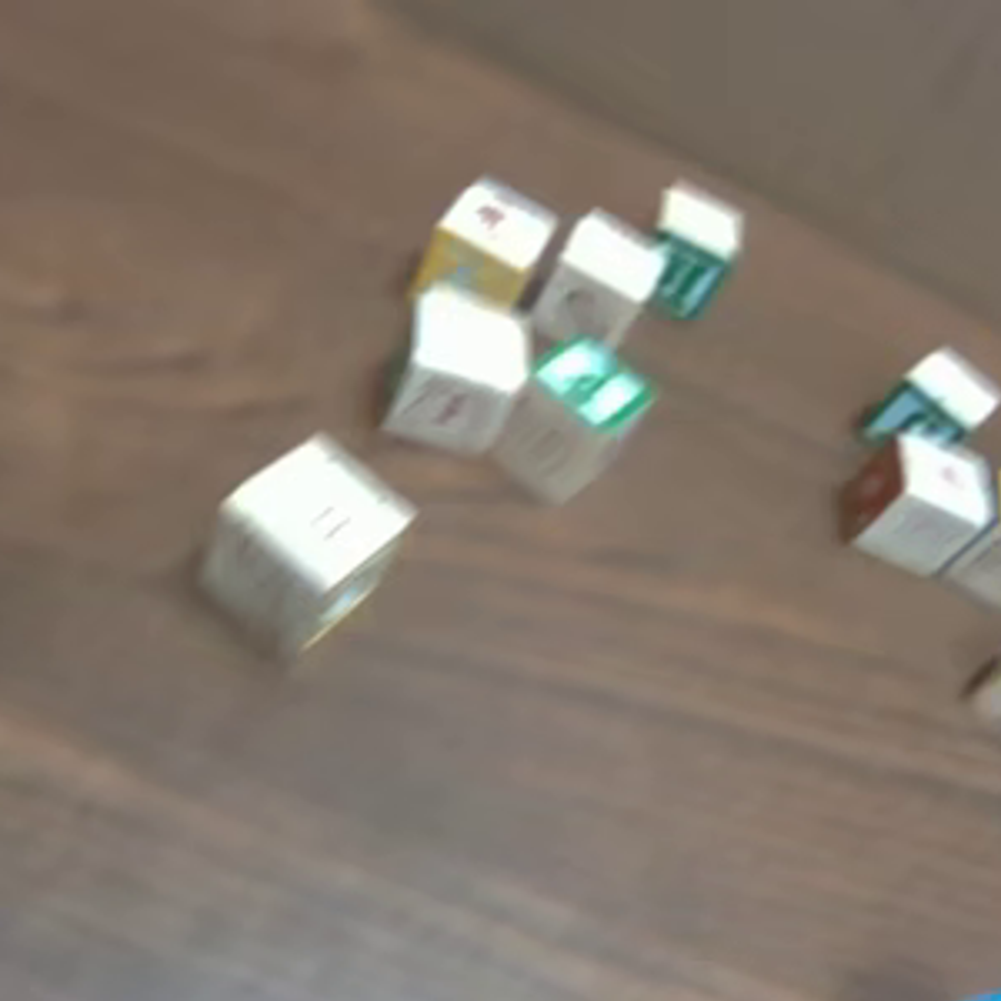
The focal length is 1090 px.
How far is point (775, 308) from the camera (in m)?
0.437
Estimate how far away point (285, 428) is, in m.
0.291
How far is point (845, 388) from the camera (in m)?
0.419
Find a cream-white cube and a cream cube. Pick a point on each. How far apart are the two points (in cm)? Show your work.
Cream-white cube: pixel (311, 518), depth: about 23.3 cm
Cream cube: pixel (919, 505), depth: about 33.9 cm
Gap in the image plane: about 17.6 cm
Depth gap = 33.9 - 23.3 = 10.6 cm
Distance = sqrt(gap in the image plane^2 + depth gap^2) = sqrt(17.6^2 + 10.6^2) = 20.5 cm
